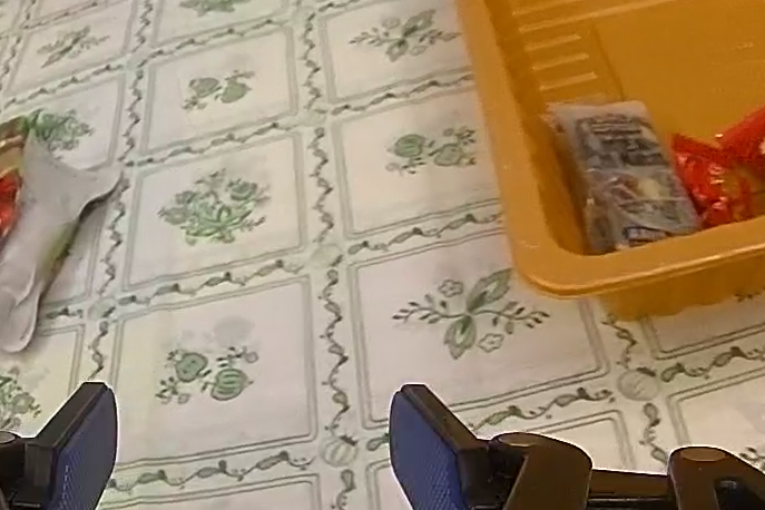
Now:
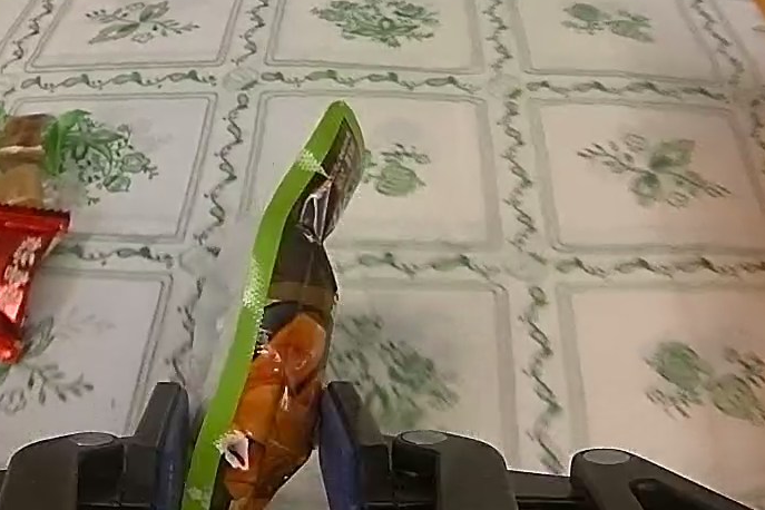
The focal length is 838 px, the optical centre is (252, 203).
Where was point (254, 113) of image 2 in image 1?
[147, 78]
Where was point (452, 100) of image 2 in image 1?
[270, 33]
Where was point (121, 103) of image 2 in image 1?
[67, 97]
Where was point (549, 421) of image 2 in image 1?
[325, 197]
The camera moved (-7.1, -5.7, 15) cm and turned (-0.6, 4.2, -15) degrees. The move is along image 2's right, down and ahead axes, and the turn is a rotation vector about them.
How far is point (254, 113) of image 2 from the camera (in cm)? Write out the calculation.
In image 1: (147, 78)
Lens distortion: small
Without the rotation = (147, 78) rotated by (0.6, -4.2, 15) degrees = (122, 36)
Shift in x = 122 - 254 = -132 px
Pixels from centre = 122 - 252 = -130 px
Depth = (focal length * move right - pixels from centre * move ahead) / shift = (838 * (-7.1) - (-130) * 15) / (-132) = (-5949.8 - (-1950)) / (-132) = -3999.8 / (-132) = 30.3 cm
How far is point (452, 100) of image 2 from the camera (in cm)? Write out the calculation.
In image 1: (270, 33)
Lens distortion: small
Without the rotation = (270, 33) rotated by (0.6, -4.2, 15) degrees = (254, 27)
Shift in x = 254 - 452 = -198 px
Pixels from centre = 254 - 252 = 2 px
Depth = (focal length * move right - pixels from centre * move ahead) / shift = (838 * (-7.1) - 2 * 15) / (-198) = (-5949.8 - 30) / (-198) = -5979.8 / (-198) = 30.2 cm
